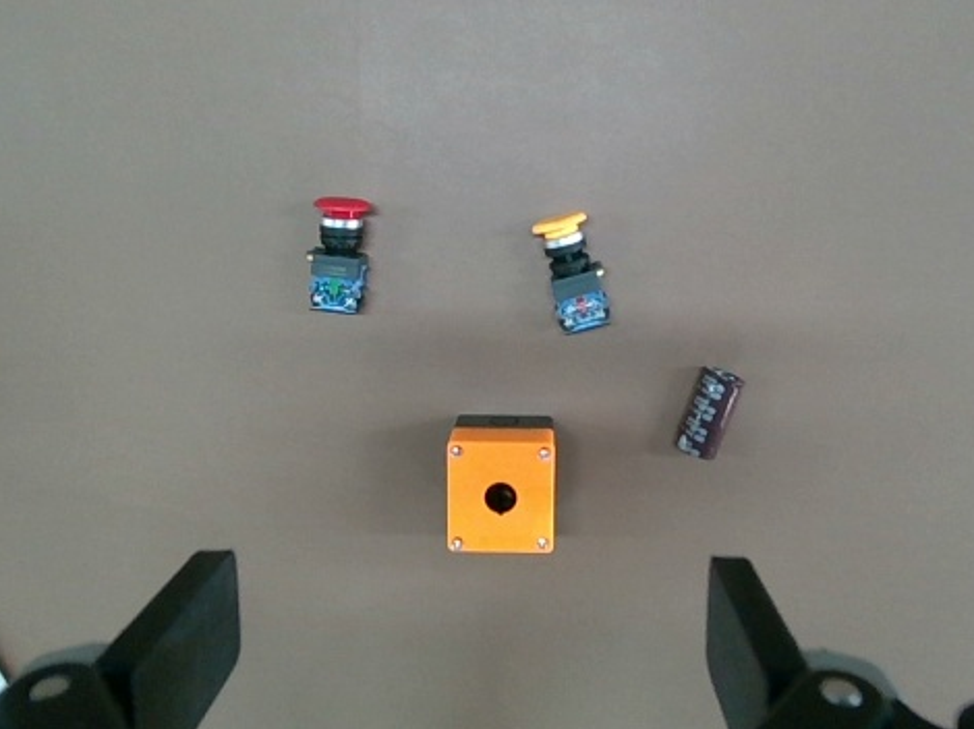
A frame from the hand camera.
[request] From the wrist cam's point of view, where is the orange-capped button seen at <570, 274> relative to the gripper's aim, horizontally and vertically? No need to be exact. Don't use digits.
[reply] right by four centimetres, up by two centimetres
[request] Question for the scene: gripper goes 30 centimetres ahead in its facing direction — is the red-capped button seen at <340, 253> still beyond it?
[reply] yep
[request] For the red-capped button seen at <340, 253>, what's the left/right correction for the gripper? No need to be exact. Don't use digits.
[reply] left by twelve centimetres
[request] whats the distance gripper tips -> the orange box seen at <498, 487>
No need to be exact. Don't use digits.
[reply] forty centimetres
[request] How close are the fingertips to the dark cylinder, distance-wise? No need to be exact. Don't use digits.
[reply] forty-two centimetres
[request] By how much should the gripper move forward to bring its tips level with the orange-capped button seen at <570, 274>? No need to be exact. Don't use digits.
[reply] forty centimetres
